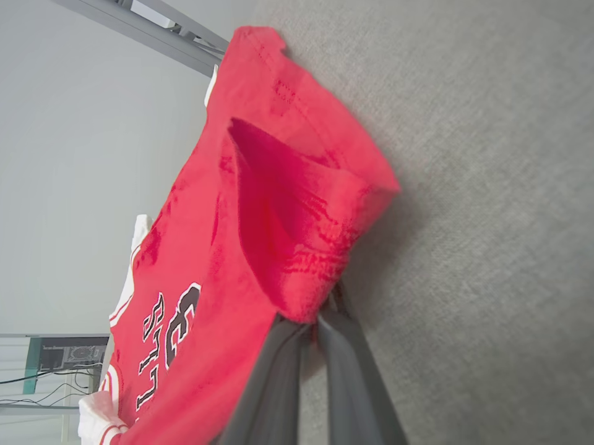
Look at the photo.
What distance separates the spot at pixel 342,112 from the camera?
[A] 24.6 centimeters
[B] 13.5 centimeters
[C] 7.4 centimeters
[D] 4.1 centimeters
[B] 13.5 centimeters
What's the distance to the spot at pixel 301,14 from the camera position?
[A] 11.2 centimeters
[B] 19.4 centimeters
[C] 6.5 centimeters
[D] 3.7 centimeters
[B] 19.4 centimeters
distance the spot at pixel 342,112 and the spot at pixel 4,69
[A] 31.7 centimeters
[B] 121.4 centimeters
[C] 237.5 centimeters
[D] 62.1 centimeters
[D] 62.1 centimeters
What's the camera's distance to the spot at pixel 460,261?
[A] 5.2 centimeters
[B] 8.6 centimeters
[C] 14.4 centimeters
[B] 8.6 centimeters
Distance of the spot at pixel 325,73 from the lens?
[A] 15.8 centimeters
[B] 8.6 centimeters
[A] 15.8 centimeters
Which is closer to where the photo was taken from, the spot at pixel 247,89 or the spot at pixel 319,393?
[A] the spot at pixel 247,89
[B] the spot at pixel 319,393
[B] the spot at pixel 319,393
